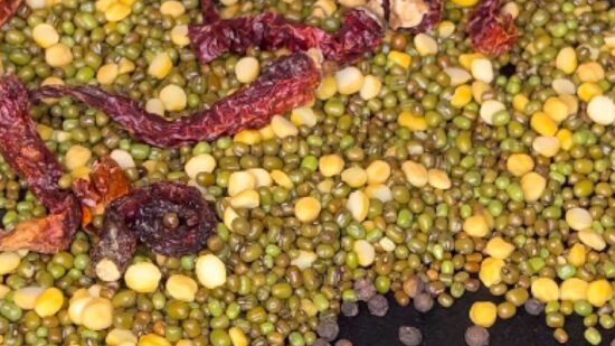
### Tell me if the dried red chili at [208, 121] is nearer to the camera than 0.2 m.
No

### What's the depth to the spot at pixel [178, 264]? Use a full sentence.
The estimated depth of the spot at pixel [178, 264] from the camera is 0.449 m.

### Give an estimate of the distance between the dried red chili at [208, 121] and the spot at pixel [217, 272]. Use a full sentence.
The spot at pixel [217, 272] lies at a distance from the dried red chili at [208, 121] of about 0.044 m.

